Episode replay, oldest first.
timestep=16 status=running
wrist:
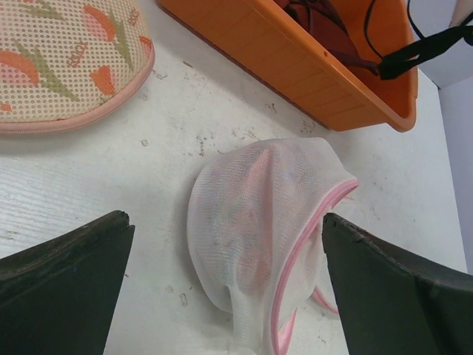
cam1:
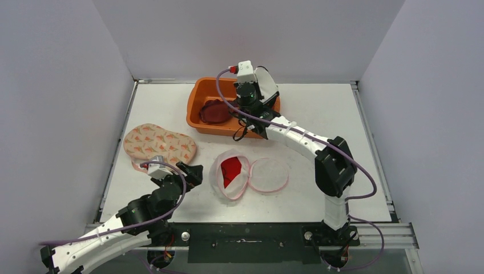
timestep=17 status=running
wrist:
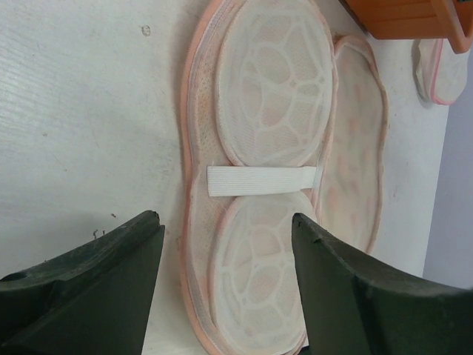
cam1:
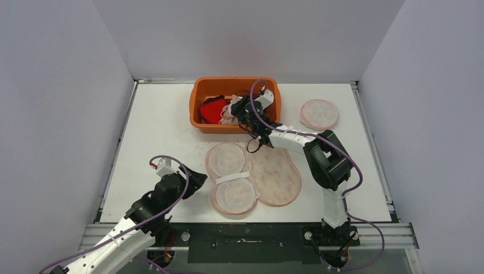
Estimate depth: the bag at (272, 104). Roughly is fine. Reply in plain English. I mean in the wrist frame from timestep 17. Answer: About 29 cm from the camera.
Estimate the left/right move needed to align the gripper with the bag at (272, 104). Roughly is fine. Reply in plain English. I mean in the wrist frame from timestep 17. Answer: 4 cm to the right, roughly.
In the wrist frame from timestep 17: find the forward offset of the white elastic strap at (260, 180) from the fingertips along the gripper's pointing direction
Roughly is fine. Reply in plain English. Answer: 9 cm.
